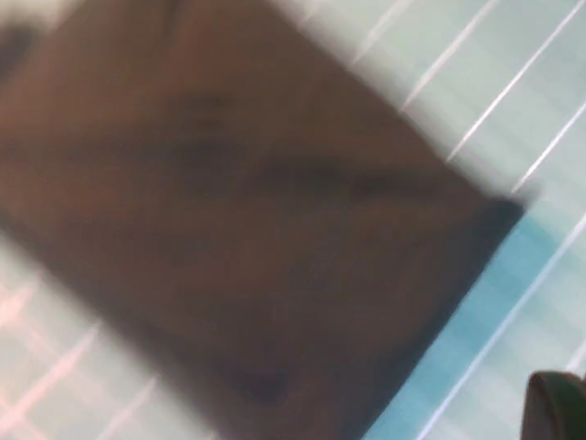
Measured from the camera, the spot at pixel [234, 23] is 20.6 inches away.
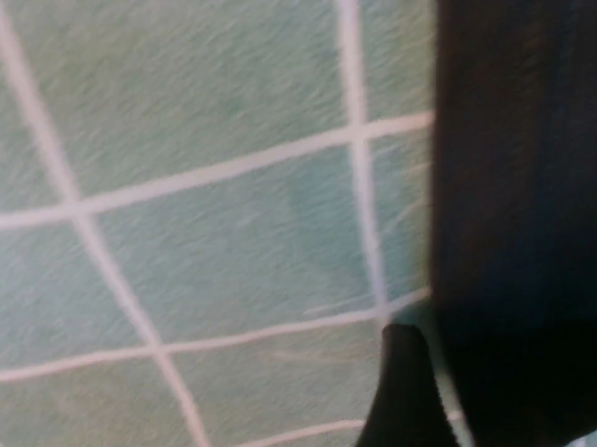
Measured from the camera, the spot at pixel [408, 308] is 4.7 inches away.
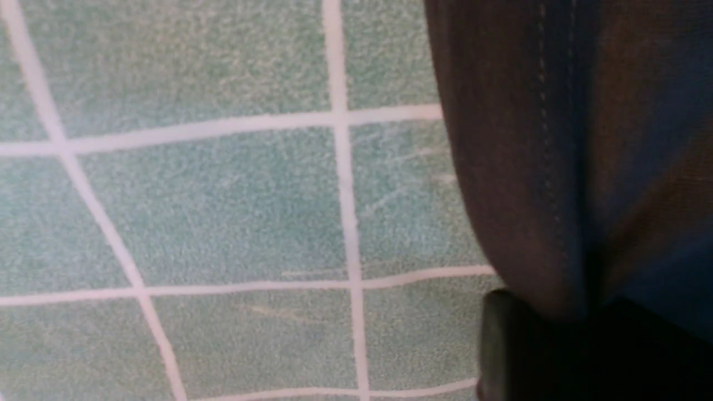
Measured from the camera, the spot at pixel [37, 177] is 3.7 inches away.
